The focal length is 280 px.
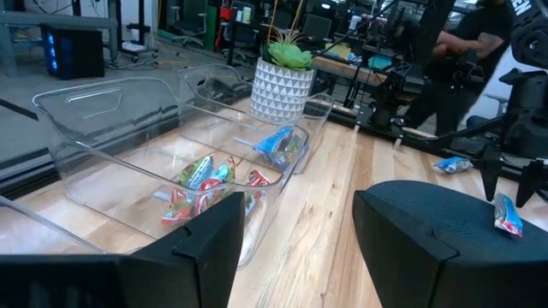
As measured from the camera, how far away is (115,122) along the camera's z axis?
363 millimetres

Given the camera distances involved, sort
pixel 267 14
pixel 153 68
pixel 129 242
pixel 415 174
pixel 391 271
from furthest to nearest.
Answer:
pixel 267 14 → pixel 153 68 → pixel 415 174 → pixel 129 242 → pixel 391 271

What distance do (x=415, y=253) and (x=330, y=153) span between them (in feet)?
1.655

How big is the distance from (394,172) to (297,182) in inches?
9.11

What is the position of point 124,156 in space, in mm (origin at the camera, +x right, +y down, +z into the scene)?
(-217, 0, 394)

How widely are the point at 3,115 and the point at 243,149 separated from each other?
251.0 cm

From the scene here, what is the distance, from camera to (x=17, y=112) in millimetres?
2123

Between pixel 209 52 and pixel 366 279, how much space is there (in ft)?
17.084

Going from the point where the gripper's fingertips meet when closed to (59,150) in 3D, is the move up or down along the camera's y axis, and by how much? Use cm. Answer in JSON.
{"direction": "up", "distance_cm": 2.6}

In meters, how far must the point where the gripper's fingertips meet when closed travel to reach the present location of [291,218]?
0.255

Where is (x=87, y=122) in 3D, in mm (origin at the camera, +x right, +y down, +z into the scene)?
(-222, -40, 323)

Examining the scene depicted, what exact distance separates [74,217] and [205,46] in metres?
5.278

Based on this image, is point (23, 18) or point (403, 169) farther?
point (23, 18)

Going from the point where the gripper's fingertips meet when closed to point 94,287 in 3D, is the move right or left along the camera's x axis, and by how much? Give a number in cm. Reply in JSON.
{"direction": "left", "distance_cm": 3.3}

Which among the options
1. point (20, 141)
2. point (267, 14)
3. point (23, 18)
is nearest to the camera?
point (20, 141)

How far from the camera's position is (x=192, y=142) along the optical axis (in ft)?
1.564

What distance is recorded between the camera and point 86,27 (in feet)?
9.307

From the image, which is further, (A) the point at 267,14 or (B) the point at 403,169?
(A) the point at 267,14

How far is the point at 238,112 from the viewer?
0.653m

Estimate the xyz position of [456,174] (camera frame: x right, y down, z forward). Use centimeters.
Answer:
(40.4, 3.9, 61.5)

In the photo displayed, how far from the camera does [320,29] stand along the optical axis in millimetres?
4413

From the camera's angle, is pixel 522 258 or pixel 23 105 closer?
pixel 522 258

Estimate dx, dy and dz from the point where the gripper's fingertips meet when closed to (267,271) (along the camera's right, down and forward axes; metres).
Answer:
(-0.019, 0.096, 0.168)

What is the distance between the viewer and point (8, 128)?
6.250 ft

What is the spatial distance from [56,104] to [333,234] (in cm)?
34.2

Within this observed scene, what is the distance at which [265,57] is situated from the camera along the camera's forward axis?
0.613m

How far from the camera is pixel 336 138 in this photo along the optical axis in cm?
64.5
